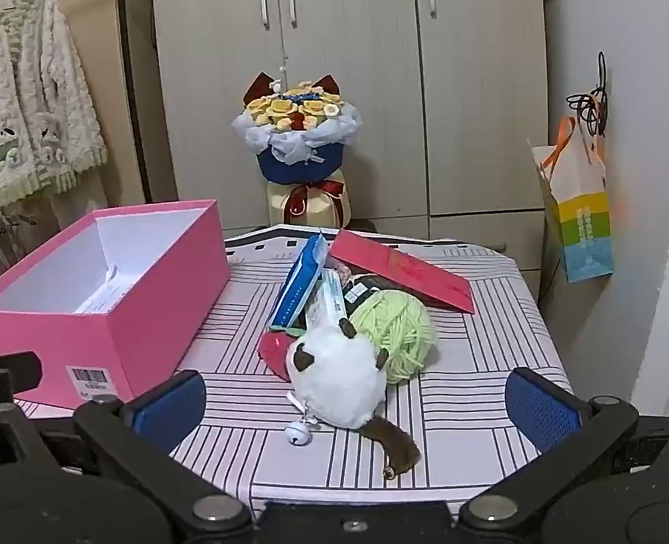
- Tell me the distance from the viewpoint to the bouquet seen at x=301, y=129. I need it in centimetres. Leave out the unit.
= 93
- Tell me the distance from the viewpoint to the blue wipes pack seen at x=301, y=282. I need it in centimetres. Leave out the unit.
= 43
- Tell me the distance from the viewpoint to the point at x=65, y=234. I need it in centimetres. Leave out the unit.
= 55
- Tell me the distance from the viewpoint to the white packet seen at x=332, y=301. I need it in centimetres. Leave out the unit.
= 43
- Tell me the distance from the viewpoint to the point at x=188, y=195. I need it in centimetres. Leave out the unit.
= 127
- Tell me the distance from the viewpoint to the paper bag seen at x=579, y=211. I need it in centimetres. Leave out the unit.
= 77
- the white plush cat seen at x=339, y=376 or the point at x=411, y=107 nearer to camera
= white plush cat seen at x=339, y=376
